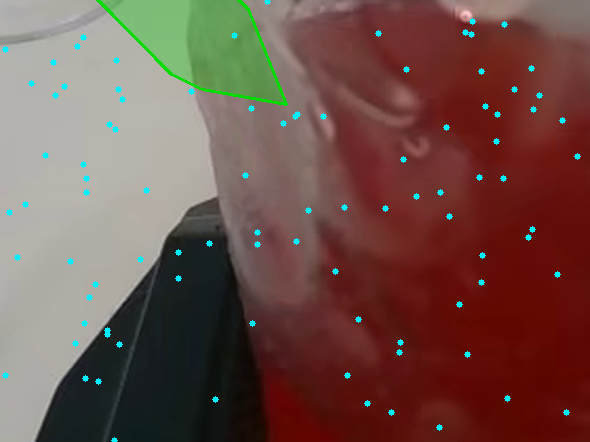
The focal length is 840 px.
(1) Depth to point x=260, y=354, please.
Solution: Point x=260, y=354 has a depth from the camera of 0.072 m.
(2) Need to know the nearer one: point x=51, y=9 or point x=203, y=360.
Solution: Comparing point x=51, y=9 with point x=203, y=360, the nearer to the camera is point x=203, y=360.
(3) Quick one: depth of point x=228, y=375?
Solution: The camera sees point x=228, y=375 at a depth of 0.068 m.
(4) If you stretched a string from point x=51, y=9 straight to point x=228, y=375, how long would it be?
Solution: Point x=51, y=9 and point x=228, y=375 are 0.191 m apart.
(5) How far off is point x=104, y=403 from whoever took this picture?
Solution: Point x=104, y=403 appears at a camera distance of 0.066 m.
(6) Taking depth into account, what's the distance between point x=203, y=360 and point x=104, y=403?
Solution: The distance of point x=203, y=360 from point x=104, y=403 is about 0.008 m.
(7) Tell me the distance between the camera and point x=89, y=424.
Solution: The camera's distance to point x=89, y=424 comes out to 0.065 m.
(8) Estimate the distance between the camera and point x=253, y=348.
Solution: Along the camera's viewing axis, point x=253, y=348 is 0.072 m out.
